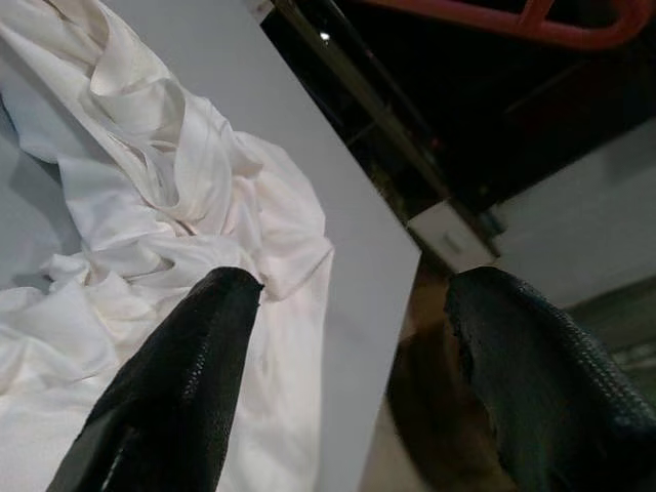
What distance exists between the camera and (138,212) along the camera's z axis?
217mm

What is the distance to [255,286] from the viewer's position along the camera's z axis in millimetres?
103

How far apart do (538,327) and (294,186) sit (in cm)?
34.8

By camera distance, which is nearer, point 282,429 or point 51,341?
point 51,341

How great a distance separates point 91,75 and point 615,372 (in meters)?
0.269

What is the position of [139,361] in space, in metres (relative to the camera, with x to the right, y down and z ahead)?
(-0.030, 0.019, 0.066)

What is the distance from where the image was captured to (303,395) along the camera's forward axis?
29.4cm

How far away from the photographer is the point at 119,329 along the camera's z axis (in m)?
0.184

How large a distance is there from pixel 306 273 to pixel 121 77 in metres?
0.185

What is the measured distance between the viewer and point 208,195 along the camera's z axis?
0.261 metres

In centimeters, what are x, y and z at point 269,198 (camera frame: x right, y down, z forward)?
(-5.2, -3.8, 35.9)

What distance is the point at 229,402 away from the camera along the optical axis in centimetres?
8.0

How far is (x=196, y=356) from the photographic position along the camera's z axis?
0.067m

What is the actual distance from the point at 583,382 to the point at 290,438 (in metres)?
0.237

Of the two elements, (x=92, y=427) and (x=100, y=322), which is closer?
(x=92, y=427)

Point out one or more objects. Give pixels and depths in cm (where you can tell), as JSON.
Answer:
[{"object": "shirt", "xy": [155, 206], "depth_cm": 22.7}, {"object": "hanger", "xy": [492, 17]}]

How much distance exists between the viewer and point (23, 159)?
0.206 meters

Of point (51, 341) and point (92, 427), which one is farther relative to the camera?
point (51, 341)
